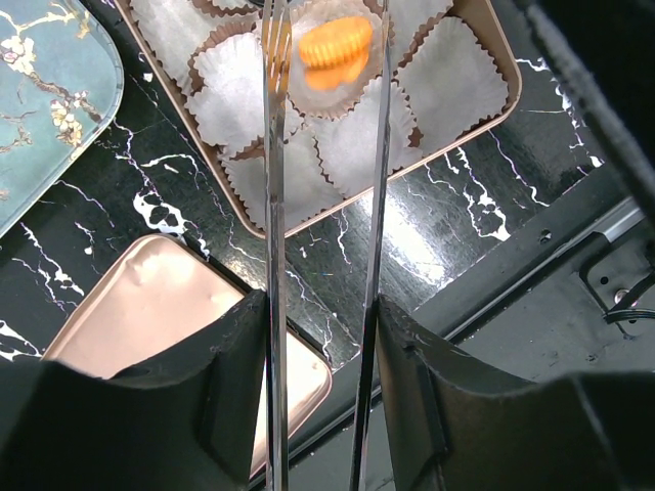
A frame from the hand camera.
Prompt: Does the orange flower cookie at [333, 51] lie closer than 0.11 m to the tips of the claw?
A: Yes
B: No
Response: B

